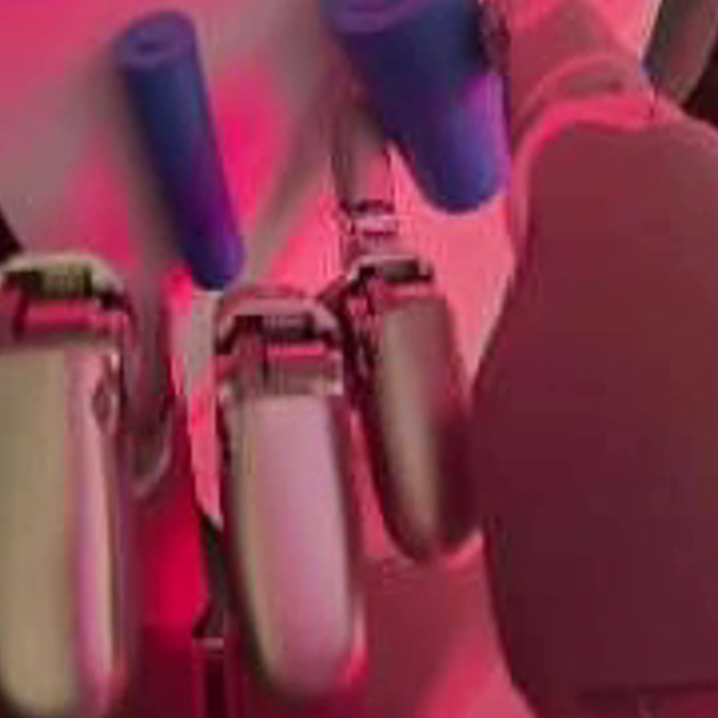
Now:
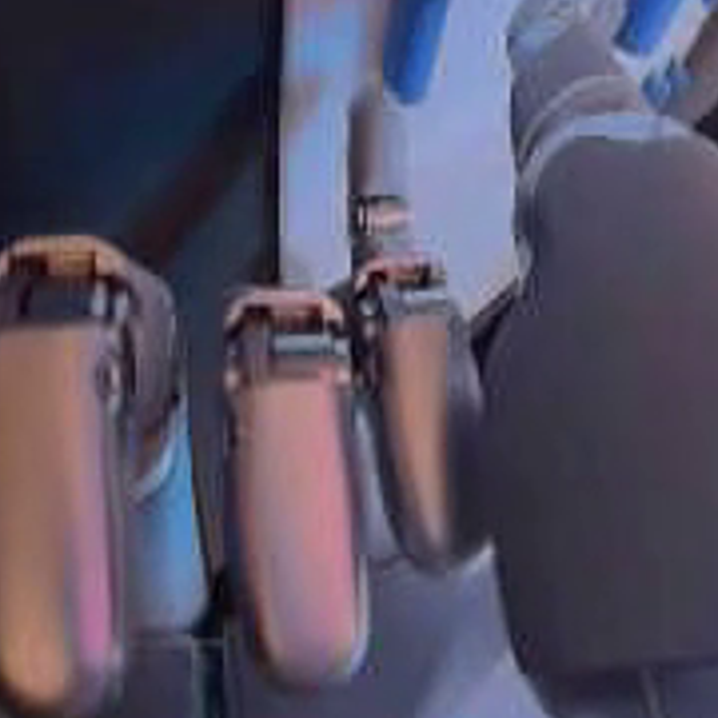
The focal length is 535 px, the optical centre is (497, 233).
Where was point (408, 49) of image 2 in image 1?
[202, 237]
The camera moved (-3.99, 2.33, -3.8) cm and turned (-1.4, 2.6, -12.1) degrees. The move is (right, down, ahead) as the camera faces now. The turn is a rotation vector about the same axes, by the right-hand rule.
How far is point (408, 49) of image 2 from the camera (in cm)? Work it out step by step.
Match in image 1: (202, 237)
Lens distortion: too large to triangulate
Estimated depth ~ 13.4 cm
